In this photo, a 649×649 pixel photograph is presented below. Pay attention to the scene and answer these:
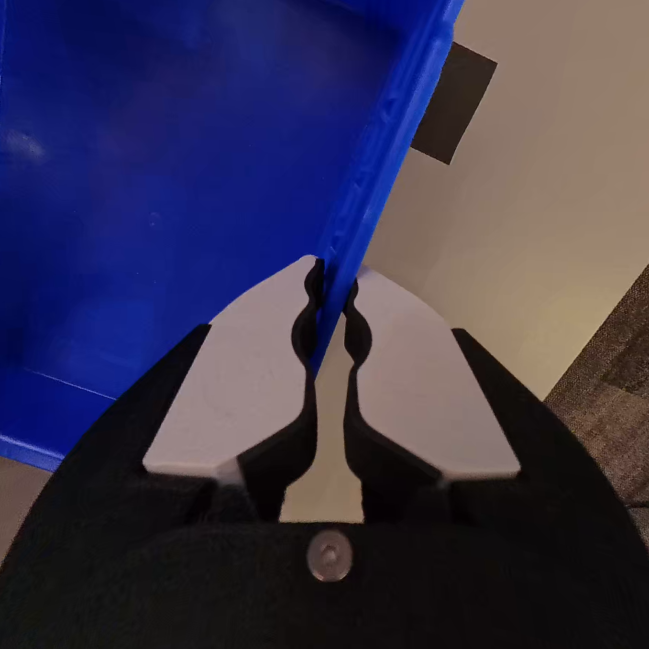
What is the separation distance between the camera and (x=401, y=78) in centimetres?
12.0

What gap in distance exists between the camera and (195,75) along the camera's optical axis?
0.578 feet

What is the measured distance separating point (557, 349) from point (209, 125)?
22.8 cm

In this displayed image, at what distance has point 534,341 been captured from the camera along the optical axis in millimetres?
223

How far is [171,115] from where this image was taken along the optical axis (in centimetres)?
18.5

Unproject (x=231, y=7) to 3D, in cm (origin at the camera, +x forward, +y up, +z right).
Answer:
(16.2, 14.6, -4.3)

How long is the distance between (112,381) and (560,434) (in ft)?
0.85

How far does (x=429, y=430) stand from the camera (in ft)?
0.24

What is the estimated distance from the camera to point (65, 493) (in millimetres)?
64

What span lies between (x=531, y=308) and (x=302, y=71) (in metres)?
0.17

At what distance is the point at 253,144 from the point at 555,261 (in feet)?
0.56

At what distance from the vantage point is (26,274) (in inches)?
8.98

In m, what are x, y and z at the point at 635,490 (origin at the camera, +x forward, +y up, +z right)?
(1.281, -0.518, 0.992)

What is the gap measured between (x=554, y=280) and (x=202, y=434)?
20.4 cm

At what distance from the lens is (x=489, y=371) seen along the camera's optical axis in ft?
0.28

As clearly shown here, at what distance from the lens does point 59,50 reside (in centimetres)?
17.5

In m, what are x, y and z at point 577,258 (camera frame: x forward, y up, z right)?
(0.200, 0.036, 0.134)
